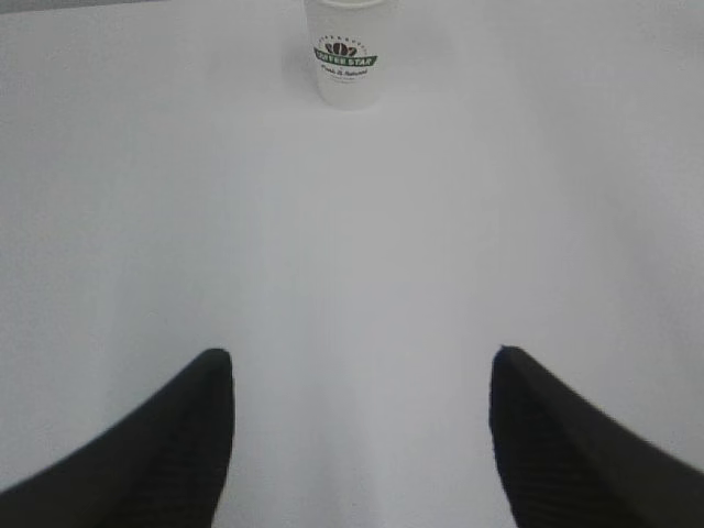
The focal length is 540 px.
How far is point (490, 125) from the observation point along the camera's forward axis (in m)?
0.490

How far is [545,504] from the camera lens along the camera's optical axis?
90 millimetres

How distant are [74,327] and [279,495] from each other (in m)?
0.185

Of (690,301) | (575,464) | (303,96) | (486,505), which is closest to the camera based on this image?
(575,464)

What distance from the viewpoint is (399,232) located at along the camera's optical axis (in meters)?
0.424

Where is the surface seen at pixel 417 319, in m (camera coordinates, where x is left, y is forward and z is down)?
(-0.046, 0.382, 0.052)

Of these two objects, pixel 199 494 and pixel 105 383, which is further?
pixel 105 383

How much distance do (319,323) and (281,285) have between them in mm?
43

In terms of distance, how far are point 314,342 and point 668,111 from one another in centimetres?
38.9

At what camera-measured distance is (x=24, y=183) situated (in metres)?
0.449

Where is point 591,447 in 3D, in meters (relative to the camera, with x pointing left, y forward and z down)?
(-0.035, 0.079, 0.029)

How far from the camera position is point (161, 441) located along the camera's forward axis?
0.081 metres

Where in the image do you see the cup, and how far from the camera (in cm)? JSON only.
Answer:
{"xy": [344, 56], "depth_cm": 44.3}

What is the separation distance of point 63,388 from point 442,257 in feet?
0.903

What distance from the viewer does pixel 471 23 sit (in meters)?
0.572

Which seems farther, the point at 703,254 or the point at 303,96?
the point at 303,96

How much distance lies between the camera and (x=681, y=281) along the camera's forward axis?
0.400 meters

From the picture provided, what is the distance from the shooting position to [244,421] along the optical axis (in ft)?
1.124
